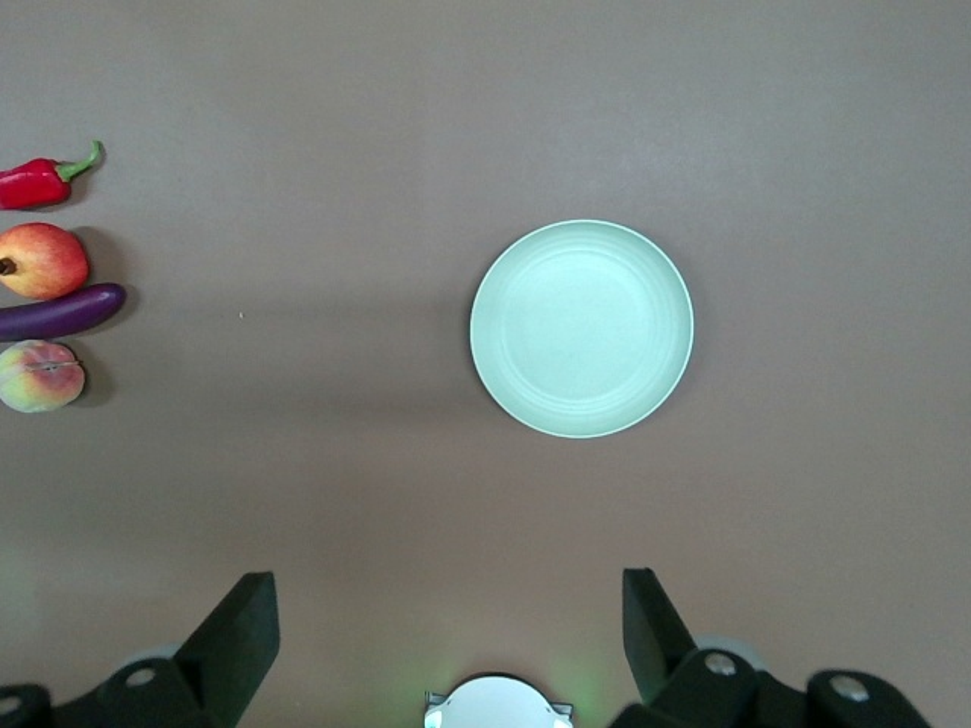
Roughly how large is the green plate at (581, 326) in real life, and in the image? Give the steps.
Actual span ≈ 22.4 cm
Edge pixels: (471, 329), (692, 329)
Span in pixels = 692 − 471 = 221 px
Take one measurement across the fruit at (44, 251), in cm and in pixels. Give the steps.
Actual span ≈ 7.6 cm
Edge pixels: (44, 223), (44, 299)
Span in pixels = 299 − 223 = 76 px
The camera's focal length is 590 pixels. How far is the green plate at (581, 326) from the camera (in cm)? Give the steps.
Distance from the camera = focal length × actual span / span in pixels = 590 × 22.4 / 221 = 59.8 cm
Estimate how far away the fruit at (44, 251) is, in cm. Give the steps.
Distance from the camera = focal length × actual span / span in pixels = 590 × 7.6 / 76 = 59.0 cm
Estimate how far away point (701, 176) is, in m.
0.571
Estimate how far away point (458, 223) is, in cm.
60.0
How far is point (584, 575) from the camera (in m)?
0.684
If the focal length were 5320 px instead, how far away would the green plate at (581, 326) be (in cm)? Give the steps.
Distance from the camera = focal length × actual span / span in pixels = 5320 × 22.4 / 221 = 539.2 cm
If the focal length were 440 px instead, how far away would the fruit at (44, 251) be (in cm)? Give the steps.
Distance from the camera = focal length × actual span / span in pixels = 440 × 7.6 / 76 = 44.0 cm
